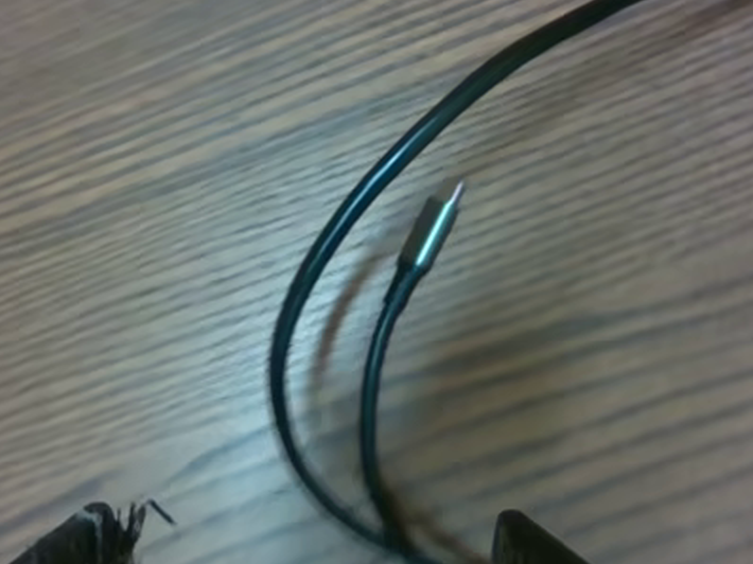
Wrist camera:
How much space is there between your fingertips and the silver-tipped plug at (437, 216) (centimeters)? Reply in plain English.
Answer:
About 11.9 cm from the silver-tipped plug at (437, 216).
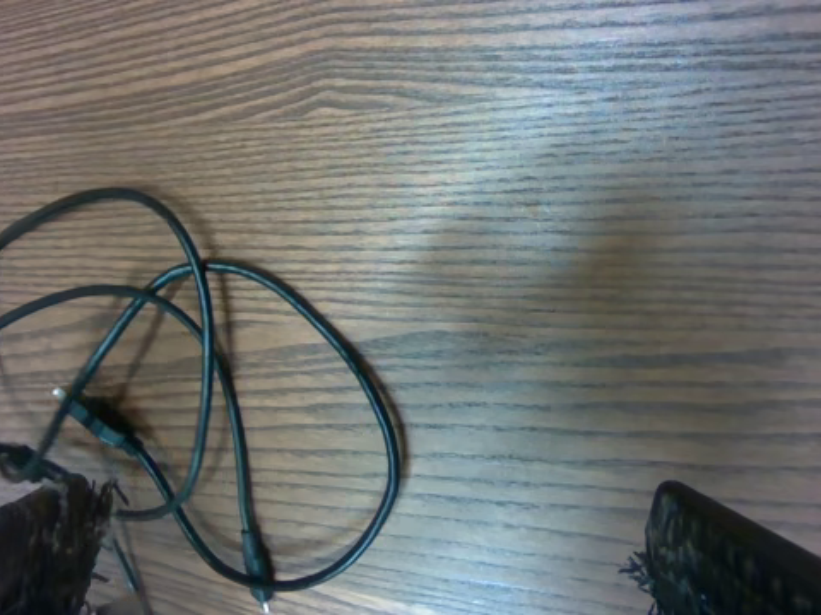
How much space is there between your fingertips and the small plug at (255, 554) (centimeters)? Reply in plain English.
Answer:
About 18.2 cm from the small plug at (255, 554).
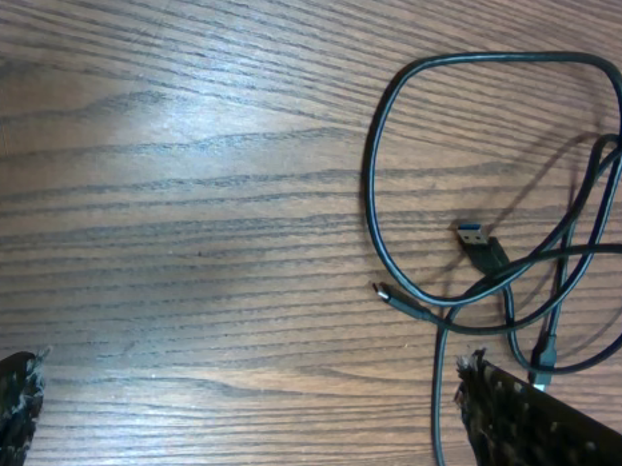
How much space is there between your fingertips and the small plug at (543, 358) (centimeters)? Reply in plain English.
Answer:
About 25.2 cm from the small plug at (543, 358).
